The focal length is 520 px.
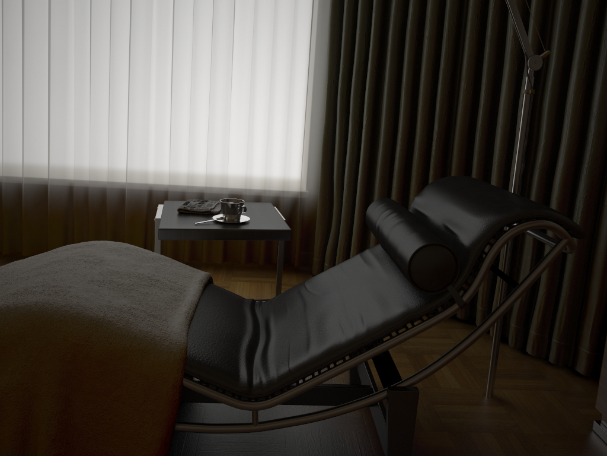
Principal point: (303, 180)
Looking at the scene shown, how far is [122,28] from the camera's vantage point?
2865 millimetres

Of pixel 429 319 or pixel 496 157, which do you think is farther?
pixel 496 157

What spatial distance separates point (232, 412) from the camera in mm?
1702

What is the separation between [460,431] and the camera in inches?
66.1

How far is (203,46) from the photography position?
291 cm

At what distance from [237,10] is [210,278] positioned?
1.70m

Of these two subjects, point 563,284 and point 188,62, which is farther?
point 188,62

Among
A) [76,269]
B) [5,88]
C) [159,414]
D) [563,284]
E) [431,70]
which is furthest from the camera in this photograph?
[5,88]

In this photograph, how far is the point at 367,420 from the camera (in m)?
1.71

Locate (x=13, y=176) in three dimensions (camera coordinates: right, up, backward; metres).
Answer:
(-1.63, 0.03, -2.94)

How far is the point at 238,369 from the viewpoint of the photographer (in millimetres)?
1332

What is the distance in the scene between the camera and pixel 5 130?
2.87m

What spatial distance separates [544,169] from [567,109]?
25cm

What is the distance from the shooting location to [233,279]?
293cm

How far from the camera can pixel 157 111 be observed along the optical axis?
2.94 metres

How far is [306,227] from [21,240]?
165 centimetres

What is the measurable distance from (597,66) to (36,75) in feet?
8.97

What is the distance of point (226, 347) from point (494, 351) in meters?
1.01

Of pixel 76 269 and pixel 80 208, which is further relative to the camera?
pixel 80 208

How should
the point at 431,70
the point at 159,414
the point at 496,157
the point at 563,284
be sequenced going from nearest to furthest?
the point at 159,414 < the point at 563,284 < the point at 496,157 < the point at 431,70

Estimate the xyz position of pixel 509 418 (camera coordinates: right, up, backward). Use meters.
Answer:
(0.70, -0.80, -1.77)

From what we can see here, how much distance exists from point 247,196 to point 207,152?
336 millimetres

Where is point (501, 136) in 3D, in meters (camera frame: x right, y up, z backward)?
(0.87, 0.19, -2.30)
